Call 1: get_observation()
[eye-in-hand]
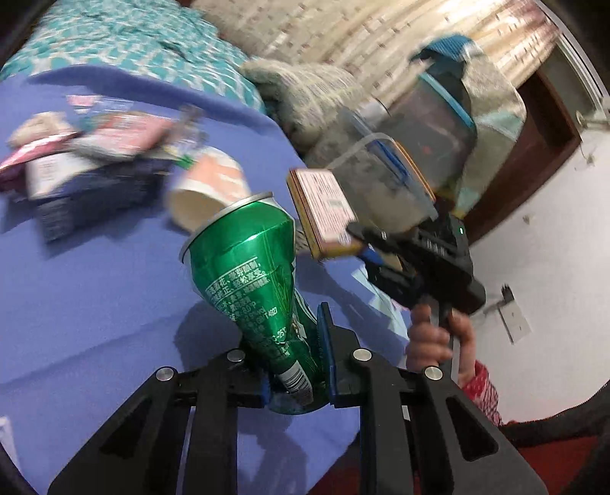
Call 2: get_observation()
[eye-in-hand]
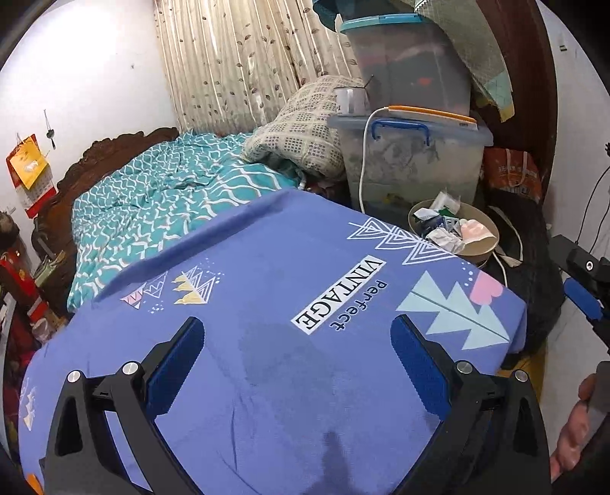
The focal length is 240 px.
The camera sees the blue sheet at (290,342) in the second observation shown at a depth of 27.9 cm.
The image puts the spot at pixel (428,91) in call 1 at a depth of 52.5 cm.
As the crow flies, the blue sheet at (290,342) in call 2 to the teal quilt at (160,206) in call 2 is 92.9 cm.
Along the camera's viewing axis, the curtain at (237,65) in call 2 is 119.8 cm out.
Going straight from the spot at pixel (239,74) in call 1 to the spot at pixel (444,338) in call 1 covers 94.3 cm.
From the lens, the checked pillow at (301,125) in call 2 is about 69.3 cm away.
